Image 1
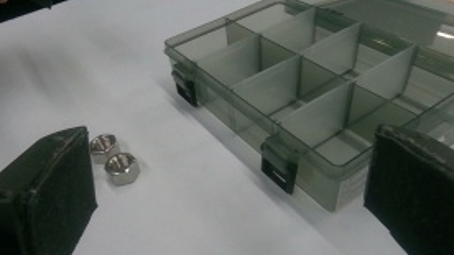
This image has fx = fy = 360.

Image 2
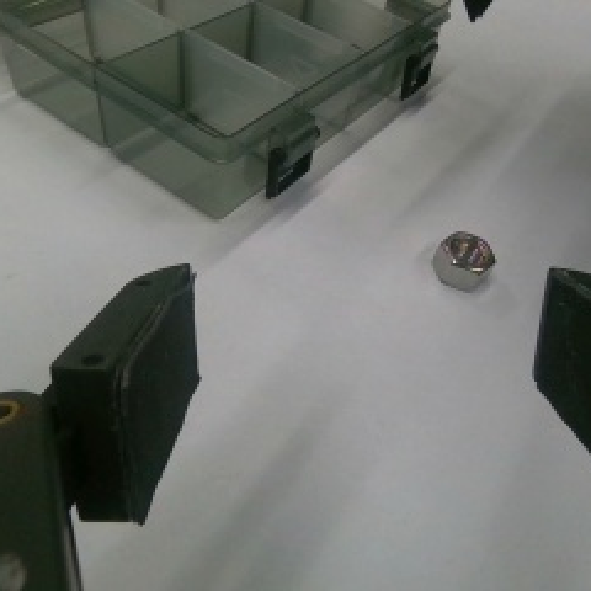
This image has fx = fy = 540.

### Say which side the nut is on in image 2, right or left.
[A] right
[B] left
A

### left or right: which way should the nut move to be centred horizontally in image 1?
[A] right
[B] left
A

